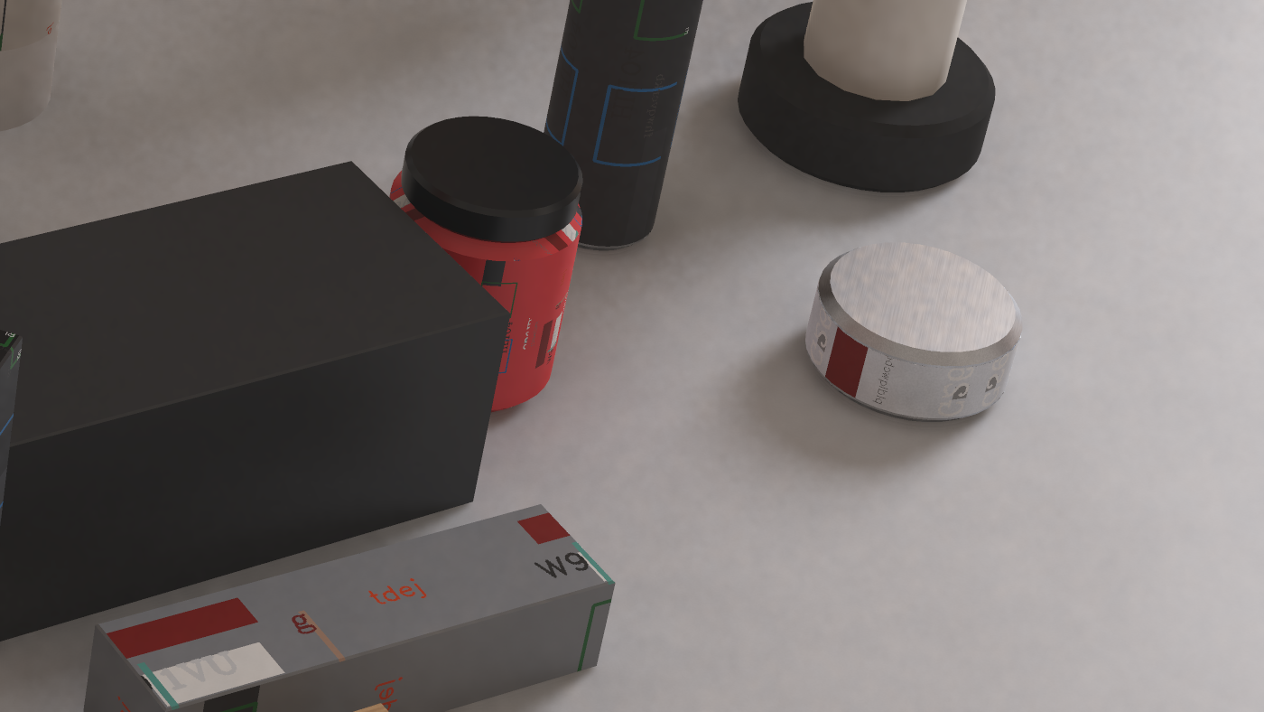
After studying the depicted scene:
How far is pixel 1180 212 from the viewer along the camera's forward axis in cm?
187.3

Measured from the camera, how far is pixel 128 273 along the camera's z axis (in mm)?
1532

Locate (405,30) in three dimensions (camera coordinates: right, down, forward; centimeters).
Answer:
(-10.1, -14.5, 188.1)

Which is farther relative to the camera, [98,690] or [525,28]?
[525,28]

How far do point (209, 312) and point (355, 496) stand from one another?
3.69 inches

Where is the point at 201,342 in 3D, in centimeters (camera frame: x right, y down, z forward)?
(-15.3, -0.5, 150.5)

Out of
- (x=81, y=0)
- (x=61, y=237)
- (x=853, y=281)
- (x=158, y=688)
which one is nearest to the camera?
(x=158, y=688)

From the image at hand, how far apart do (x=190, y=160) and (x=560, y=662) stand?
0.35 meters

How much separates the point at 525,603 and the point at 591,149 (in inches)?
11.51

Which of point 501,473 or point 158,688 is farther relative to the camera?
point 501,473

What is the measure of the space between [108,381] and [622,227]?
33.7cm

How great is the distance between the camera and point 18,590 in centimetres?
148.0

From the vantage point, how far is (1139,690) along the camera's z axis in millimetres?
1586

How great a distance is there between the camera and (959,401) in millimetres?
1698

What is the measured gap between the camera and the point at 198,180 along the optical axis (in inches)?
69.02

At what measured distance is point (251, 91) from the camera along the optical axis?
1.82 m

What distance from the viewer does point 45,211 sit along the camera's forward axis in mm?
1714
